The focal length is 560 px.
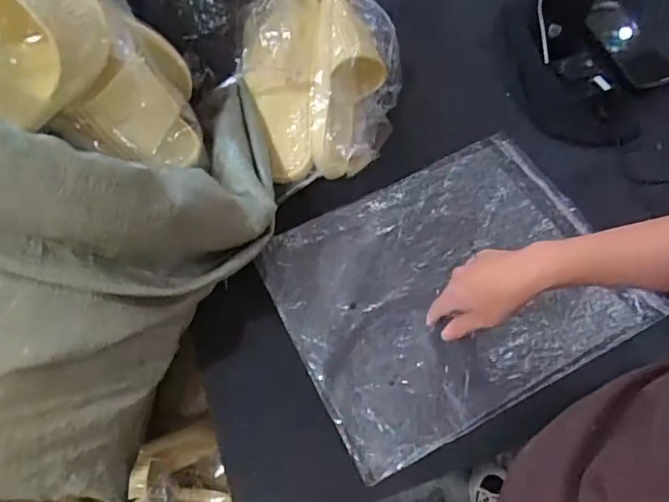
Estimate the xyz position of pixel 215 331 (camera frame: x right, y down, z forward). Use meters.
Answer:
(-0.134, 0.090, 0.615)

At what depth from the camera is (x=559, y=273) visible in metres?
0.484

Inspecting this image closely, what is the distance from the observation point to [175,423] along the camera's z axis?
0.884 m

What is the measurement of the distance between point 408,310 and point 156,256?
0.294m

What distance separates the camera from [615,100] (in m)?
0.799

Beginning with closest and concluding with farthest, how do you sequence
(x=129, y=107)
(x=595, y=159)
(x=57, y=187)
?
(x=57, y=187) → (x=129, y=107) → (x=595, y=159)

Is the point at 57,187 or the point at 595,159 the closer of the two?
the point at 57,187

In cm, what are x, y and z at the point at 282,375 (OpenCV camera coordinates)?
(-5.8, 13.5, 59.7)

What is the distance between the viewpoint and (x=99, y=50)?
0.504 meters

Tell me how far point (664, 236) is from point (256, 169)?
405mm

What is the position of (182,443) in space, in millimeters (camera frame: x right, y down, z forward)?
(-243, 307, 873)

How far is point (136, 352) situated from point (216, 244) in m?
0.133

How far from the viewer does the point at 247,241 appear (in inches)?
21.95

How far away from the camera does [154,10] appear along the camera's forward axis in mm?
660

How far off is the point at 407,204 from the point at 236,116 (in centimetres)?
24.1

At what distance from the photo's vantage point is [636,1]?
1012 mm

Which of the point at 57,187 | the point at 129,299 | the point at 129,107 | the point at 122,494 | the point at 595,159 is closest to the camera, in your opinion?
the point at 57,187

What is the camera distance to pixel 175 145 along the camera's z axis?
0.569 m

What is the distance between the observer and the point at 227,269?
0.553 m

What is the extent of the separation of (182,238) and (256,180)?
0.144 metres

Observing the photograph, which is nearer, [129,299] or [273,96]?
[129,299]

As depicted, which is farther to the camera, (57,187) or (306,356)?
(306,356)

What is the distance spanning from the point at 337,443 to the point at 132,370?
219 mm
